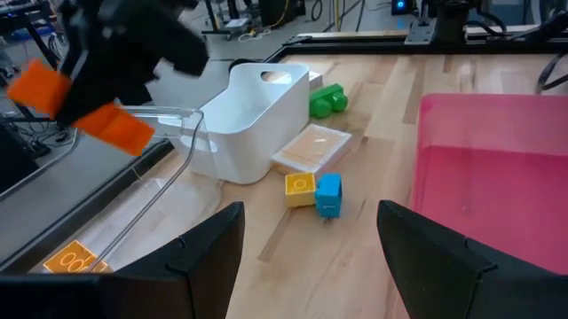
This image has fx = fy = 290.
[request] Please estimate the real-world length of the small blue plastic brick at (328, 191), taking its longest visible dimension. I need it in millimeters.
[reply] 45 mm or so.
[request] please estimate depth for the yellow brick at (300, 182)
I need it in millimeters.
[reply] About 312 mm.
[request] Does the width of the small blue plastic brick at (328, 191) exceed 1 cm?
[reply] yep
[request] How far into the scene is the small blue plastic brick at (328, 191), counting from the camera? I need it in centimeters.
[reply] Looks like 28.2 cm.
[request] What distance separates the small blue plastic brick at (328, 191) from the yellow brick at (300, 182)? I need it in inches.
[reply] The distance is about 1.6 in.
